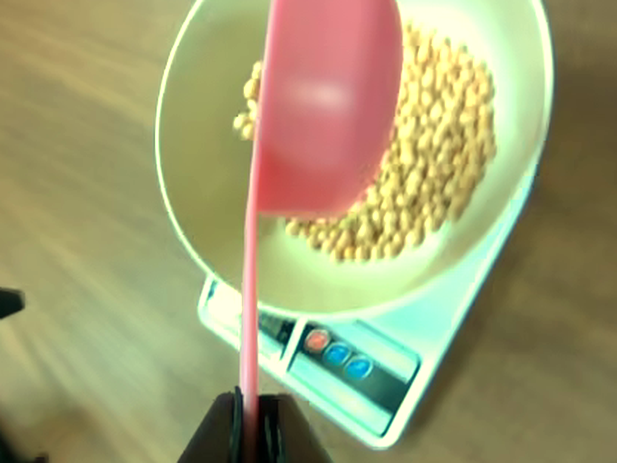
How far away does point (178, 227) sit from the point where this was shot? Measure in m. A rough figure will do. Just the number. 0.22
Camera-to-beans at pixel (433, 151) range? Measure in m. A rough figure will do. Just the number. 0.22
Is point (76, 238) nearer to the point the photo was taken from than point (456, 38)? No.
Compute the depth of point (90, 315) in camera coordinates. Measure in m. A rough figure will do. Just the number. 0.40
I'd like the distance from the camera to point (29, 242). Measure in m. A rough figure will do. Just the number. 0.44
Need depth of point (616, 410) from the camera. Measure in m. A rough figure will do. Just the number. 0.23
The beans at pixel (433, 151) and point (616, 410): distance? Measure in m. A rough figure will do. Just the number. 0.14
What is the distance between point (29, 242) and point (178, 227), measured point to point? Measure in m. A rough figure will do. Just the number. 0.31
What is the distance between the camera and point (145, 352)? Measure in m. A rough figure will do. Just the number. 0.37
